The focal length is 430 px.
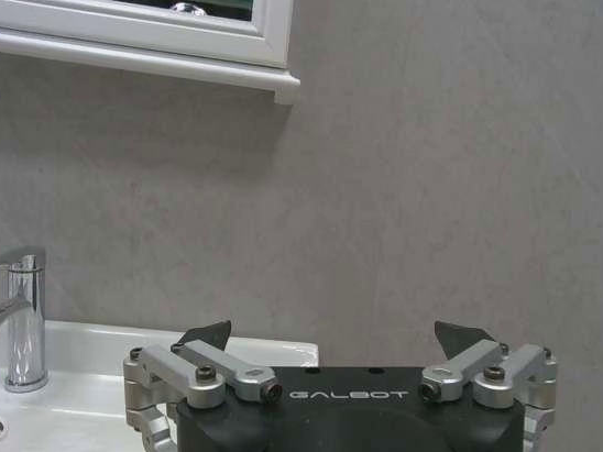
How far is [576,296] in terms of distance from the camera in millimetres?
699

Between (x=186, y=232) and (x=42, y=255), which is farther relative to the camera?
(x=186, y=232)

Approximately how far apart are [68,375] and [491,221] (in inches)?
26.79

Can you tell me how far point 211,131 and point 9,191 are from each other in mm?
304

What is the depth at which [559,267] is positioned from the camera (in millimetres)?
693

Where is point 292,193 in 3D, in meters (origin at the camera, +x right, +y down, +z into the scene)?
(-0.014, -0.050, 0.654)

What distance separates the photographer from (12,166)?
619 mm

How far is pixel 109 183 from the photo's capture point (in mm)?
631

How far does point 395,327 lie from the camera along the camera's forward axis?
0.693 metres

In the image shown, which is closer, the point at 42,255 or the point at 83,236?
the point at 42,255

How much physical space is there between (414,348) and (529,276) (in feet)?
0.737

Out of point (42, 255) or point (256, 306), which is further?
point (256, 306)

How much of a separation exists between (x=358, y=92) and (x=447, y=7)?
18.7cm

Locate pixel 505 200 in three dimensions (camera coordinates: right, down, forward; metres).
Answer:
(0.327, -0.041, 0.676)

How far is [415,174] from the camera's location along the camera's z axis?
0.664 m

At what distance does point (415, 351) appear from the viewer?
0.699 meters

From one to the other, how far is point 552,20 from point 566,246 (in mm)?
359

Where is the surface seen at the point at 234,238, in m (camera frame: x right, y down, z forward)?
(-0.101, 0.019, 0.654)

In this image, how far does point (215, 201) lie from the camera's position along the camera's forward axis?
0.646 m

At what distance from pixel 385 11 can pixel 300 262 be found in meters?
0.398

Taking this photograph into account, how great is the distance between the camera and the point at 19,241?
63.1 cm
